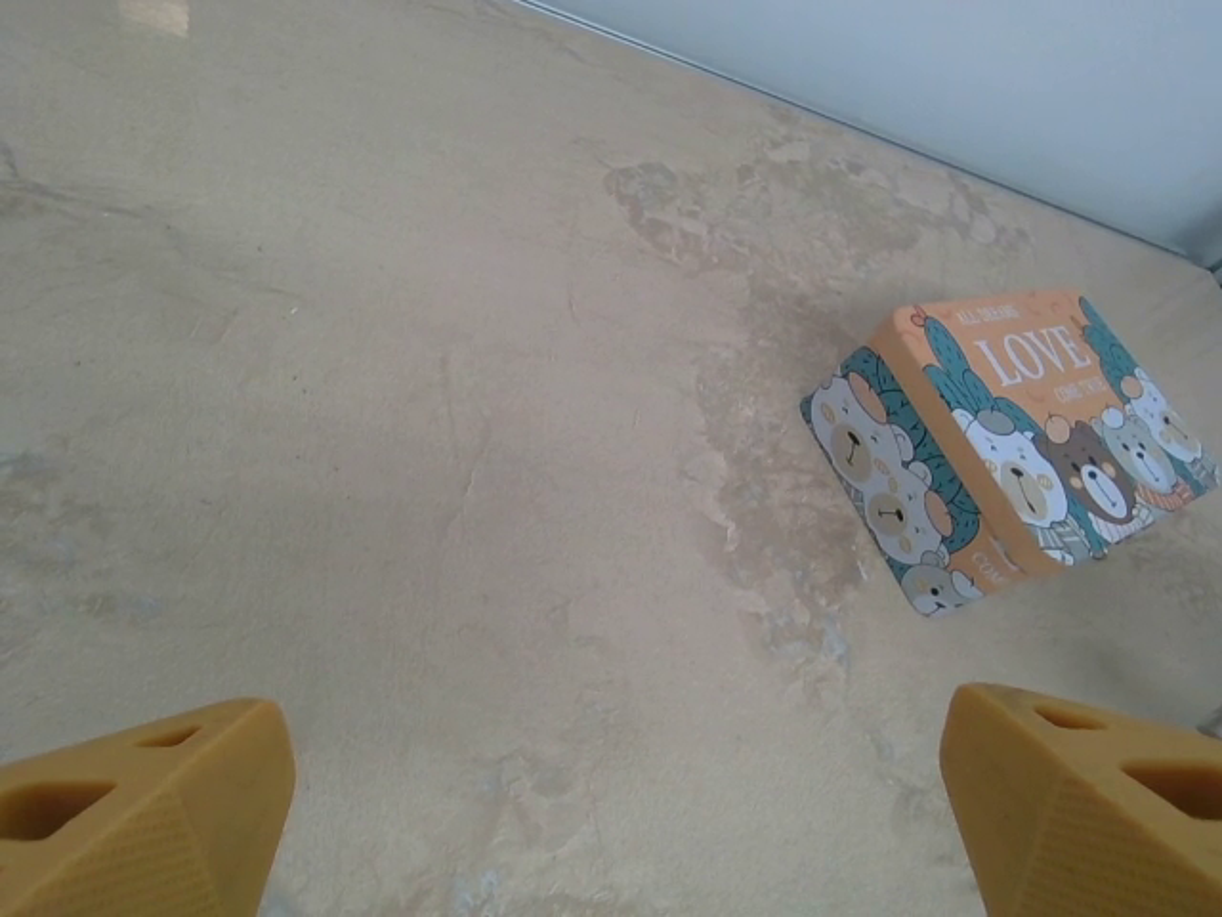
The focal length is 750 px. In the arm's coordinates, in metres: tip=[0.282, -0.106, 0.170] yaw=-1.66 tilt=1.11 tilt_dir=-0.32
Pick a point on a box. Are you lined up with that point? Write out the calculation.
Box: at (995, 434)
Spot straight below the gripper: (394, 866)
Error right in the picture ≈ 0.210 m
Error up in the picture ≈ 0.162 m
Picture right, in the arm's axes = (cos(yaw), sin(yaw)) = (cos(-1.66), sin(-1.66)) = (-0.089, -0.996)
Picture up, in the arm's axes = (-sin(yaw), cos(yaw)) = (0.996, -0.089)
Move = error right × picture right + error up × picture up = 0.210 × (-0.089, -0.996) + 0.162 × (0.996, -0.089) = (0.143, -0.224) m
Target = tip + move = (0.282, -0.106) + (0.143, -0.224) = (0.425, -0.330) m
Distance to move = √(0.143² + (-0.224)²) = 0.266 m
Lined up (within 0.02 m)? 0.266 ≥ 0.02, so no
